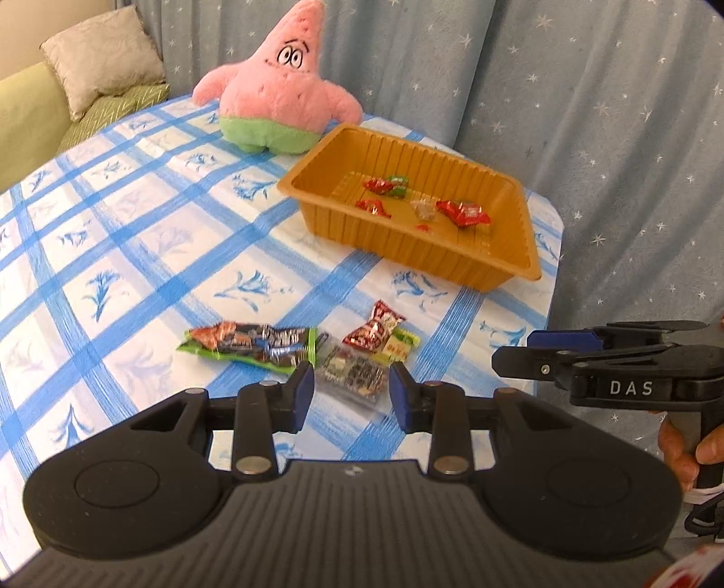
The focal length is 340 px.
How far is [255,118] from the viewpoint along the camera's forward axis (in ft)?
1.313

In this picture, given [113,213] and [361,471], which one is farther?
[113,213]

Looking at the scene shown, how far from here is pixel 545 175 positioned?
22.12 inches

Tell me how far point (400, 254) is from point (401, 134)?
0.377 m

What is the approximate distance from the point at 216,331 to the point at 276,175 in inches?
10.53

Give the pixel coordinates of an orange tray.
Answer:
(507, 267)

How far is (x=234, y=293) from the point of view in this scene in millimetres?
308

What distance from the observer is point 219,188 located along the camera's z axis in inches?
15.81

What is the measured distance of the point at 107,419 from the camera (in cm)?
20.3

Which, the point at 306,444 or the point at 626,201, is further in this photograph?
the point at 626,201

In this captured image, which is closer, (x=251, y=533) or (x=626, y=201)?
(x=251, y=533)

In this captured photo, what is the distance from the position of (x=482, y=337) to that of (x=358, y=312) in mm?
125

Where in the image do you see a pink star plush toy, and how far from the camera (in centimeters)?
(276, 91), 38.0 centimeters

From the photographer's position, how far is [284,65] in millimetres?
385

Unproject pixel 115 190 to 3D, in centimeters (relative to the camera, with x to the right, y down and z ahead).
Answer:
(-33.8, -13.7, 37.9)

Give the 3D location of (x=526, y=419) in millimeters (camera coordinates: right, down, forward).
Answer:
(48, 37, 79)

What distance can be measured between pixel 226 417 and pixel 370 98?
0.842 metres

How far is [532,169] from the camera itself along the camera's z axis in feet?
1.927

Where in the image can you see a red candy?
[373,327]

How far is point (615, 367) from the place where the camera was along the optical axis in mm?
116

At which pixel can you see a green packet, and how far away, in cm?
[249,343], 25.0 cm

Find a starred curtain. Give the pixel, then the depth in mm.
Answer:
(588, 91), 416 mm

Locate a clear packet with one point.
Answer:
(355,373)
